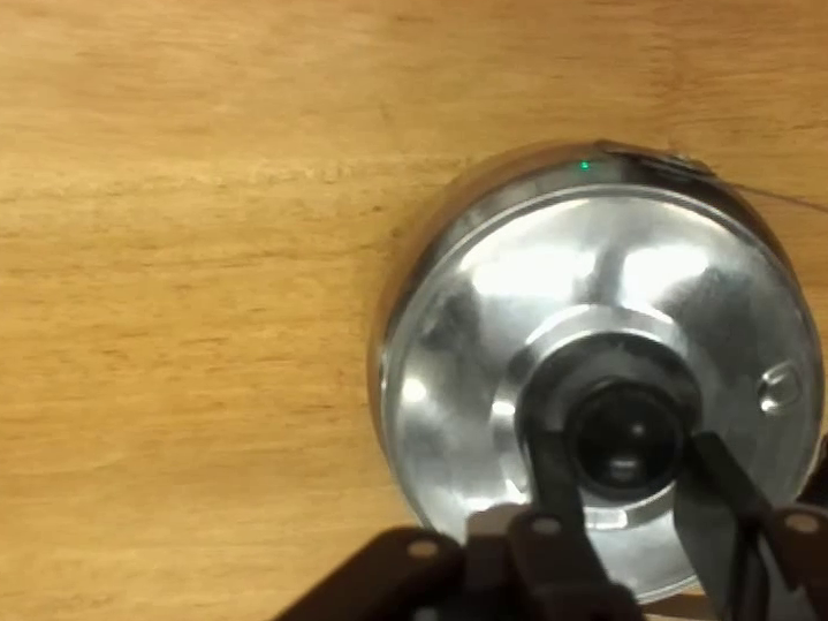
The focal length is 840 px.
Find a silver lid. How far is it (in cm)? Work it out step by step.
Location: (595, 244)
Edge pixels: (375, 358), (806, 307)
Size in pixels = √((806 − 375)² + (358 − 307)²) = 434 px
Physical size ≈ 9.1 cm
Distance from the camera = focal length × physical size / size in pixels = 840 × 9.1 / 434 = 17.6 cm
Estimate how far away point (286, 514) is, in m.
0.280
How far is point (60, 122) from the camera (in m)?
0.234
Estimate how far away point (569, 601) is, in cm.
10.0
